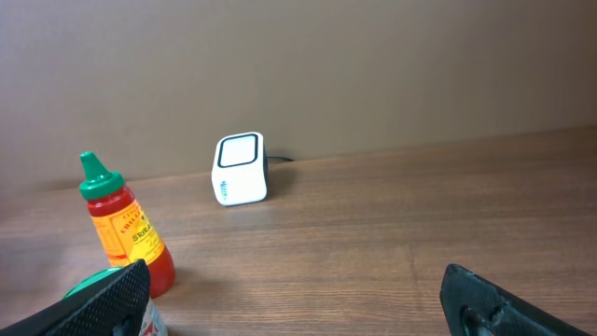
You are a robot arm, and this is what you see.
### Determine whether the green lid at (104, 181) is within 20 inches of the end-effector fingertips. (Y/N)
Y

